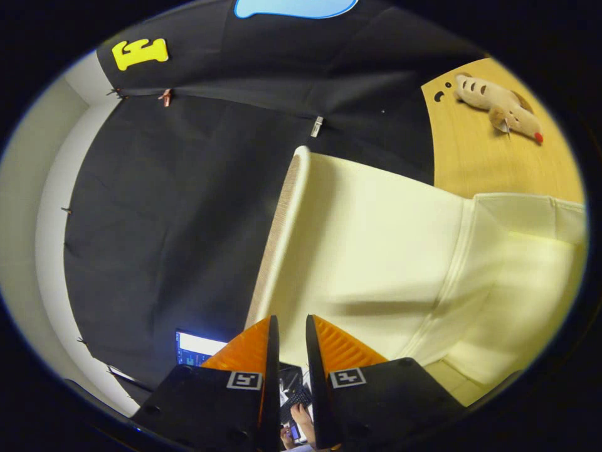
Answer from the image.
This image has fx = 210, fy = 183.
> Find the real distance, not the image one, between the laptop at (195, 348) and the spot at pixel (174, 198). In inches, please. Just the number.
26
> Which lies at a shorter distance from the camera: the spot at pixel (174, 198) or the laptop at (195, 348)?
laptop at (195, 348)
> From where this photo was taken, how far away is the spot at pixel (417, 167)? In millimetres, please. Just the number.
775
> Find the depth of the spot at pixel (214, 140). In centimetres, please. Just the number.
70
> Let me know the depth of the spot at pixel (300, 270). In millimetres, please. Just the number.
149
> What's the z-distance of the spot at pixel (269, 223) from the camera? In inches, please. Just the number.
28
